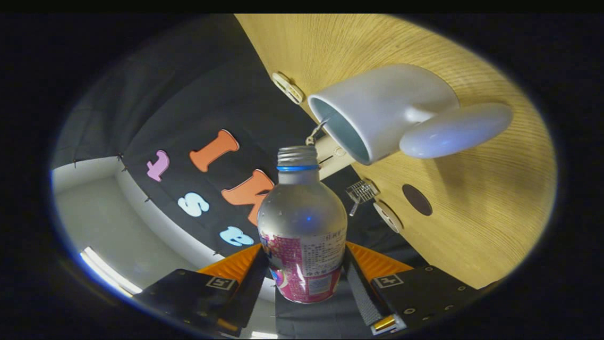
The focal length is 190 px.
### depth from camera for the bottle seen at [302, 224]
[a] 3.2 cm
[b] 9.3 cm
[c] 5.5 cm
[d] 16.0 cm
b

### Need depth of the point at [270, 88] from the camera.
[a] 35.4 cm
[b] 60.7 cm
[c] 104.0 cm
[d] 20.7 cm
b

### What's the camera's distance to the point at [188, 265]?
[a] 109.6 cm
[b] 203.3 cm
a

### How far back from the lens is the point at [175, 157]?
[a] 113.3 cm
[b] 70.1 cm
b

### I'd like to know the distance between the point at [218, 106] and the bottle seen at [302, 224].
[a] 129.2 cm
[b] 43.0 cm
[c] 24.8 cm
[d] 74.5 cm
d

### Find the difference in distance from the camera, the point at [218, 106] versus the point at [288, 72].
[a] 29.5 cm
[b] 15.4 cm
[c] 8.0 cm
a

